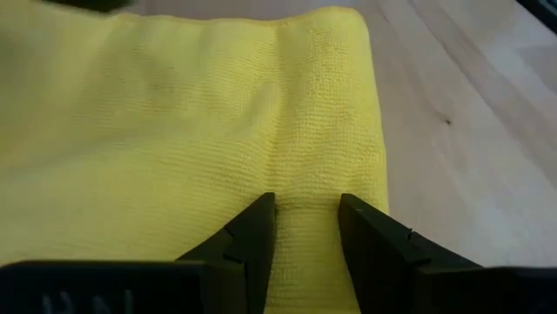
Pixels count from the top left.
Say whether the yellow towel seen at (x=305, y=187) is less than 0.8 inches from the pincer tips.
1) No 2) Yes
2
